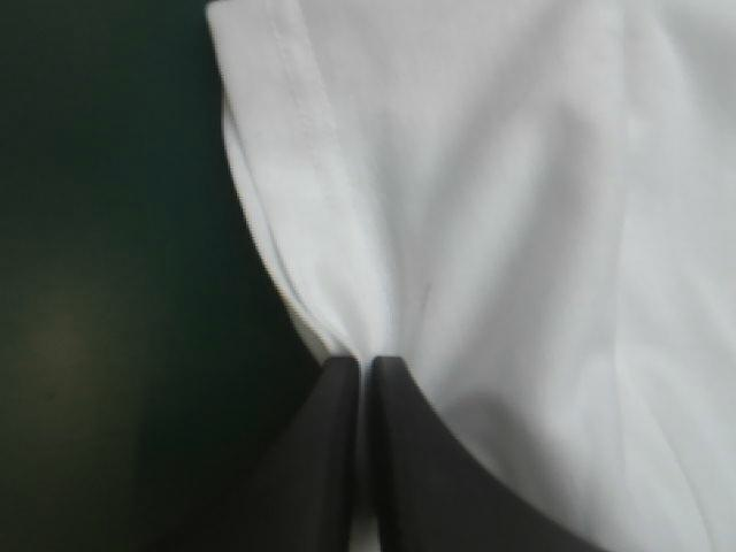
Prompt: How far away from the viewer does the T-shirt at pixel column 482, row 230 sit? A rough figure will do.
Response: Roughly 134 mm.

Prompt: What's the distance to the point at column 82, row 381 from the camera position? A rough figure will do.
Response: Estimated at 126 mm.

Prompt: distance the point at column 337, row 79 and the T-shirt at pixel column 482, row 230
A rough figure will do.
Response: Approximately 50 mm.

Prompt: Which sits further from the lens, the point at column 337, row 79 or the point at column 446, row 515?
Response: The point at column 337, row 79 sits farther back.

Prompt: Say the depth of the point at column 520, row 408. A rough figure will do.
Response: About 125 mm.

